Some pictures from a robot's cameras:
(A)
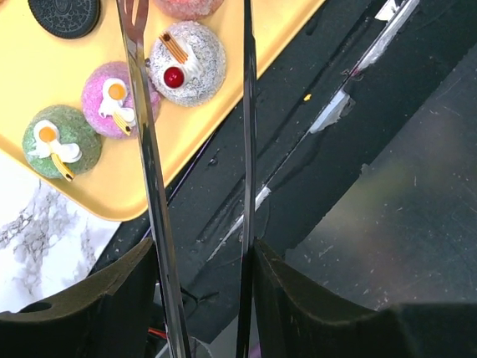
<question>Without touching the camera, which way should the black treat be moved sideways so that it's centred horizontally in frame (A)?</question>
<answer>Right.</answer>
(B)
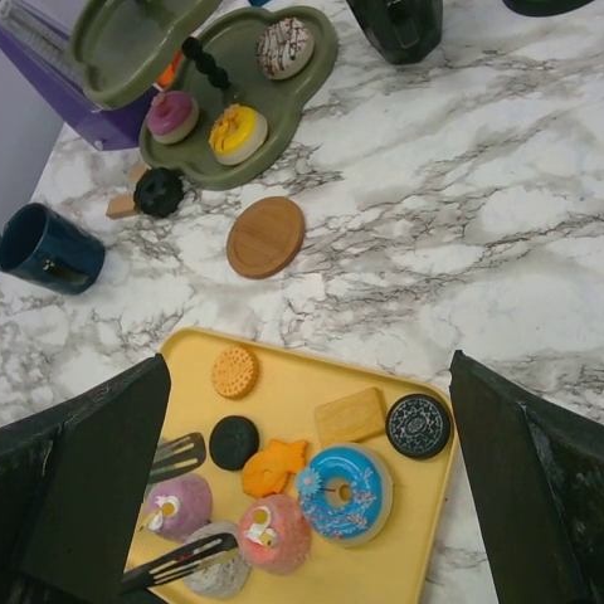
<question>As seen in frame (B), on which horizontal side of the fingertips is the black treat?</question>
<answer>Right.</answer>
